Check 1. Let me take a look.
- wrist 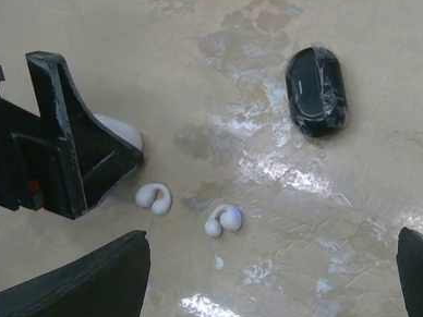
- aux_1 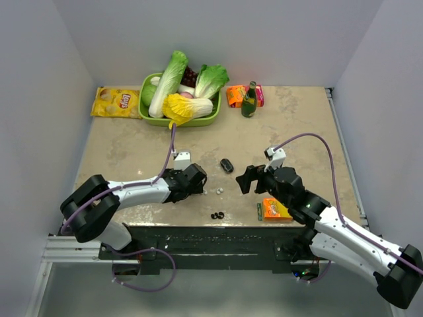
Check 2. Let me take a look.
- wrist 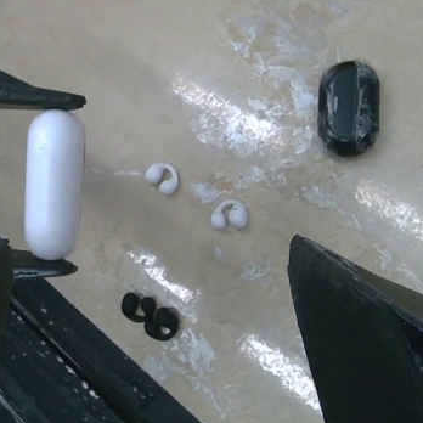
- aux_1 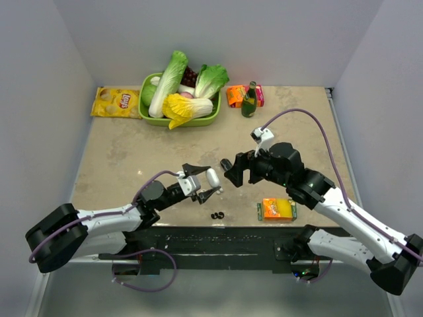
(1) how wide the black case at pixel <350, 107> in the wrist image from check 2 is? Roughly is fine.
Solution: 4 centimetres
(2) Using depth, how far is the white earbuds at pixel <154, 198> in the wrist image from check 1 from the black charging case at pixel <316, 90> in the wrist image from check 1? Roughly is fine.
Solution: 15 centimetres
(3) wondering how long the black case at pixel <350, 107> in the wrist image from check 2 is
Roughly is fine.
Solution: 6 centimetres
